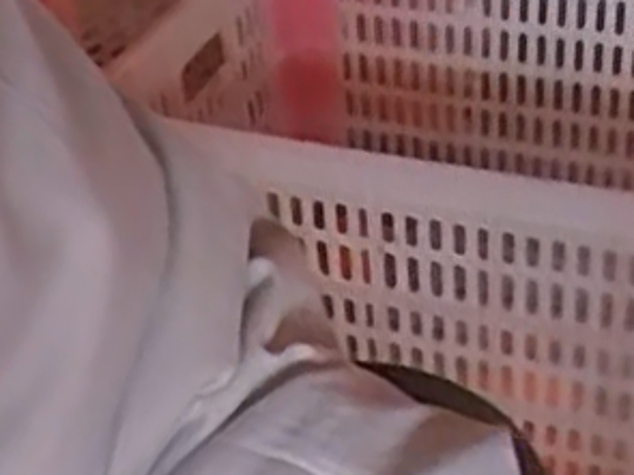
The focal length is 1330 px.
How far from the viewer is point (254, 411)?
0.29m

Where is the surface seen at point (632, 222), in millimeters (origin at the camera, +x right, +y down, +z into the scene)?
(187, -9, 783)

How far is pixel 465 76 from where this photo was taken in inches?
45.65

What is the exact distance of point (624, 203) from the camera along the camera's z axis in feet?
2.58

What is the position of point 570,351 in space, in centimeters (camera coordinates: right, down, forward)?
(16.7, 7.5, 86.7)

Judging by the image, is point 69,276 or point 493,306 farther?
point 493,306

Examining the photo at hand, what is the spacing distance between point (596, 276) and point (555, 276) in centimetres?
2.9

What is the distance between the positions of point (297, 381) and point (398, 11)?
2.910 ft

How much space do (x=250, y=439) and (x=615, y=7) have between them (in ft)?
2.83

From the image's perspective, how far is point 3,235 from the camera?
0.23m

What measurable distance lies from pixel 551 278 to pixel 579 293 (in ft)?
0.07

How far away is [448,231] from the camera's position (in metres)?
0.86

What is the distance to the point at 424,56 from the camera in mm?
1169

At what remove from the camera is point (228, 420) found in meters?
0.29

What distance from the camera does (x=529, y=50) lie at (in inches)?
45.36

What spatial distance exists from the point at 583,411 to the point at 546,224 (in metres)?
0.15

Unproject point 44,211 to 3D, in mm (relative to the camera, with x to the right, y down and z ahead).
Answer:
(-47, -4, 235)

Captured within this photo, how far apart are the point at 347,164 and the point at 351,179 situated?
0.01 m

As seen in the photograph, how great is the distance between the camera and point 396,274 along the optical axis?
0.89m
